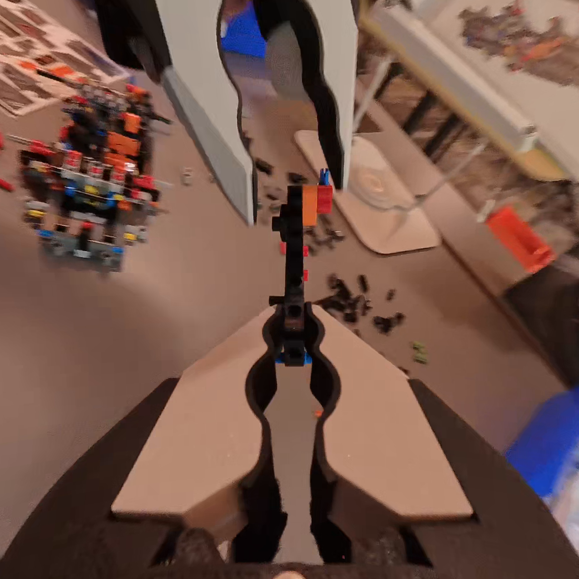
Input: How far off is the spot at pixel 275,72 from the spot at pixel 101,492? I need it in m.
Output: Roughly 0.210 m.
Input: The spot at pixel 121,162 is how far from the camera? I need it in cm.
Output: Roughly 34.0 cm.
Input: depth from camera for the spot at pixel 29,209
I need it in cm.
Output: Roughly 28.9 cm.
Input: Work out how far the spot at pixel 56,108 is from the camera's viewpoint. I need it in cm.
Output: Roughly 37.9 cm.
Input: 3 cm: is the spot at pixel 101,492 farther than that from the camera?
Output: Yep.
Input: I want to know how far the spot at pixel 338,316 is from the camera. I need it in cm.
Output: Roughly 37.8 cm.
